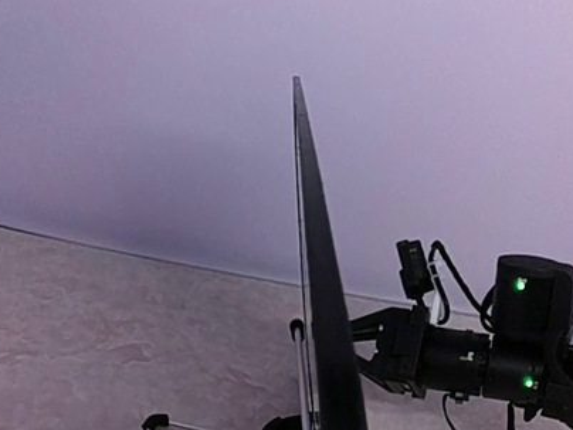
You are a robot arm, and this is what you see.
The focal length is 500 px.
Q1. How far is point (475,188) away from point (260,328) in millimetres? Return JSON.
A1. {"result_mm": 397}

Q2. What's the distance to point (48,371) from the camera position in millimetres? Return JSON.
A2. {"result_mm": 407}

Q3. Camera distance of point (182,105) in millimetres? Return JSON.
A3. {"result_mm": 608}

